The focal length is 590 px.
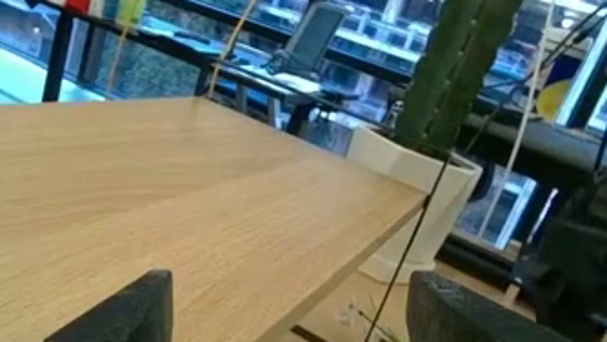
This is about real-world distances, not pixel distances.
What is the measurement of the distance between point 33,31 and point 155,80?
971 millimetres

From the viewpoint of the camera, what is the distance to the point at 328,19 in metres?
2.861

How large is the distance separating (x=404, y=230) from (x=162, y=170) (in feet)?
1.246

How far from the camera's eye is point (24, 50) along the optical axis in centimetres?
346.2

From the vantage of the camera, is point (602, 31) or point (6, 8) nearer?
point (602, 31)

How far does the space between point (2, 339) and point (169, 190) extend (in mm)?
132

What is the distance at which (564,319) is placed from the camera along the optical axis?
1.553 feet

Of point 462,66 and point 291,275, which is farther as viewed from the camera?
point 462,66

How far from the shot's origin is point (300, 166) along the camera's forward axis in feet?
1.243

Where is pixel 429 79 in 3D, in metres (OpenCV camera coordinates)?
(0.124, -0.092, 0.623)

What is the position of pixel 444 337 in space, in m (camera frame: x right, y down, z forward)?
(0.021, 0.025, 0.091)

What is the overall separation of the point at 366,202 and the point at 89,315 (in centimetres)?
28.3

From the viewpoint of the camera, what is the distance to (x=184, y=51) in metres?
2.002

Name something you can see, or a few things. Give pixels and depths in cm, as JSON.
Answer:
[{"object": "shelf", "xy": [0, 204], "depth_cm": 20.0}]

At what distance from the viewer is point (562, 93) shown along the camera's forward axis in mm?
1422

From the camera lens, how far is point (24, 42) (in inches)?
136.08

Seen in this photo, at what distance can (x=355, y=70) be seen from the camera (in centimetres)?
325.7

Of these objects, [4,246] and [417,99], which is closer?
[4,246]
